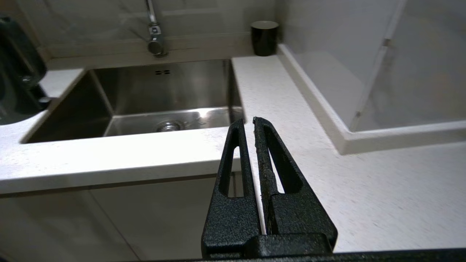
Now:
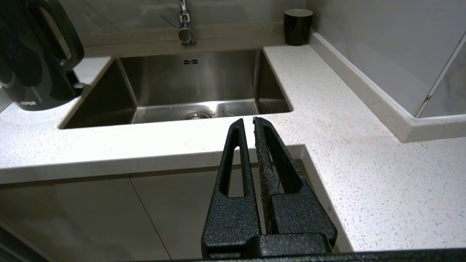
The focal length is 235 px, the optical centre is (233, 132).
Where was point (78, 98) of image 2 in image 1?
[44, 112]
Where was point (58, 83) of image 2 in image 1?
[23, 98]
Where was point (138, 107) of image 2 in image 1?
[114, 116]
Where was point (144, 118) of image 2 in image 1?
[120, 127]
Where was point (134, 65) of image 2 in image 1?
[110, 75]
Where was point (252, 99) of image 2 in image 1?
[226, 107]
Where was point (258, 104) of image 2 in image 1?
[230, 112]
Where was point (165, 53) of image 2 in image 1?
[137, 64]
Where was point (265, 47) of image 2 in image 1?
[233, 58]
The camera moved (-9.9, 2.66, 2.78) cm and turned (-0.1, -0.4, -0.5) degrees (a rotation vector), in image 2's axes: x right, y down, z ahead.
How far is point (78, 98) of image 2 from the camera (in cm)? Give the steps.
Same point in image 1: (44, 112)
Lens distortion: small
With the camera's turn undone = (44, 112) rotated by (0.1, 0.4, 0.5) degrees = (47, 110)
Parallax in x = 47 - 78 = -31 px
Pixels from centre = 47 - 233 = -186 px
Depth = (focal length · move right - pixels from centre · move ahead) / parallax = (235 · (-9.9) - (-186) · 2.78) / (-31) = (-2326.5 - (-517.08)) / (-31) = -1809.42 / (-31) = 58.4 cm
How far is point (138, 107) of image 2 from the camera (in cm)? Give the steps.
Same point in image 1: (114, 116)
Lens distortion: small
With the camera's turn undone = (114, 116) rotated by (0.1, 0.4, 0.5) degrees = (116, 115)
Parallax in x = 116 - 138 = -22 px
Pixels from centre = 116 - 233 = -117 px
Depth = (focal length · move right - pixels from centre · move ahead) / parallax = (235 · (-9.9) - (-117) · 2.78) / (-22) = (-2326.5 - (-325.26)) / (-22) = -2001.24 / (-22) = 91.0 cm
